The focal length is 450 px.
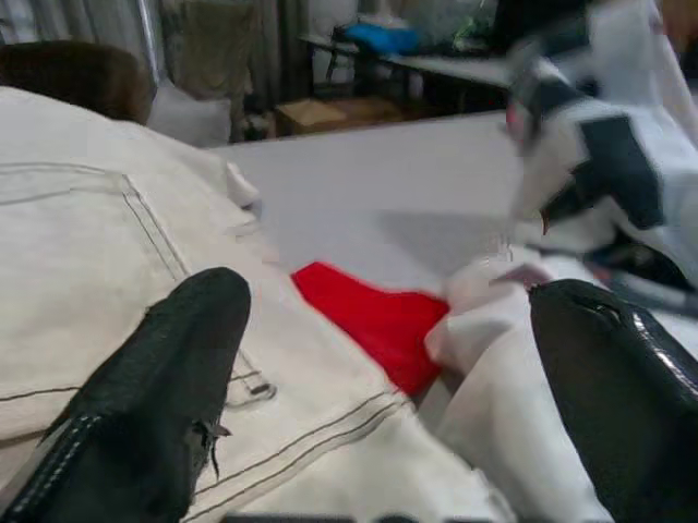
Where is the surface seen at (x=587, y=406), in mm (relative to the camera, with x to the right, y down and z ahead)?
(41, 26, 78)

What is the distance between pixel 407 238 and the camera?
37.9 cm

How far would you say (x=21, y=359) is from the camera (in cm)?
11.7

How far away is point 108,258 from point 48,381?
65 millimetres

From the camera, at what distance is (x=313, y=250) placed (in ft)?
1.180

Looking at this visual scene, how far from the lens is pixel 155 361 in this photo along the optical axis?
0.209 ft

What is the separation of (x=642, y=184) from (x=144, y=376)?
0.252 m

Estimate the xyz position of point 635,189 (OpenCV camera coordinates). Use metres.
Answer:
(0.148, -0.039, 0.230)

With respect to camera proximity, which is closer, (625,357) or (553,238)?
(625,357)

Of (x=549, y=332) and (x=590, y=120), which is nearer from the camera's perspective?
(x=549, y=332)

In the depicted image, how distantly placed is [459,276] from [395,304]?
4.7cm

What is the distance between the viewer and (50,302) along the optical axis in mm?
136

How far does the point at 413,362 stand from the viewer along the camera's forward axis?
9.49 inches

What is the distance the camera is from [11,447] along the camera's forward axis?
101mm

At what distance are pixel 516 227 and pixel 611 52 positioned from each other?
0.113 meters

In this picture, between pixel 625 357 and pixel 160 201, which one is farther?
pixel 160 201

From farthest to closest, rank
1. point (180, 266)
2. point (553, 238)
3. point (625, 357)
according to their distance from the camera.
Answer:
1. point (553, 238)
2. point (180, 266)
3. point (625, 357)

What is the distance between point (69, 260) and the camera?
0.514 ft

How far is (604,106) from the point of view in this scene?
0.824ft

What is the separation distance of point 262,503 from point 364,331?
150mm

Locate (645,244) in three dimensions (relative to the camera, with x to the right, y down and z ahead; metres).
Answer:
(0.161, -0.010, 0.242)

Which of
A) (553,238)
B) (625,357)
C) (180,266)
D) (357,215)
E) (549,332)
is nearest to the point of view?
(625,357)

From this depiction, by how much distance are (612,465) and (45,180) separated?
22.9 centimetres
